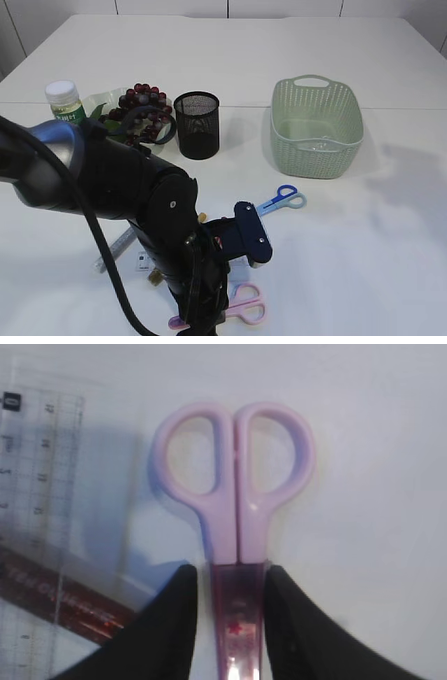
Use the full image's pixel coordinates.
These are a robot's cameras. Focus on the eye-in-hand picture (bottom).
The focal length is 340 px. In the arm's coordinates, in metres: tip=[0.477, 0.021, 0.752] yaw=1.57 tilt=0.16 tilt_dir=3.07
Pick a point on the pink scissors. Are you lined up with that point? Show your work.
Pink scissors: pixel (234, 505)
Where the gripper would land: (230, 591)
Error right in the image ~ 0.000 m
Error up in the image ~ 0.034 m
Image right, in the arm's axes = (cos(yaw), sin(yaw)) = (cos(1.57), sin(1.57)) = (0.001, 1.000)
Image up, in the arm's axes = (-sin(yaw), cos(yaw)) = (-1.000, 0.001)
Move = error right * image right + error up * image up = 0.000 * (0.001, 1.000) + 0.034 * (-1.000, 0.001) = (-0.034, 0.000) m
New position = tip + move = (0.477, 0.021) + (-0.034, 0.000) = (0.443, 0.021) m
Distance to move = sqrt((-0.034)**2 + 0.000**2) = 0.034 m
Lined up (within 0.02 m)? 0.034 >= 0.02, so no
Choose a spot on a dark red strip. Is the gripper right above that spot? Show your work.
Dark red strip: pixel (63, 600)
Where the gripper would land: (230, 591)
Error right in the image ~ -0.048 m
Error up in the image ~ 0.008 m (measured parallel to the ground, though from here the point appears below the landing spot)
Image right, in the arm's axes = (cos(yaw), sin(yaw)) = (cos(1.57), sin(1.57)) = (0.001, 1.000)
Image up, in the arm's axes = (-sin(yaw), cos(yaw)) = (-1.000, 0.001)
Move = error right * image right + error up * image up = -0.048 * (0.001, 1.000) + 0.008 * (-1.000, 0.001) = (-0.008, -0.048) m
New position = tip + move = (0.477, 0.021) + (-0.008, -0.048) = (0.469, -0.027) m
Distance to move = sqrt((-0.008)**2 + (-0.048)**2) = 0.049 m
Lined up (within 0.02 m)? 0.049 >= 0.02, so no
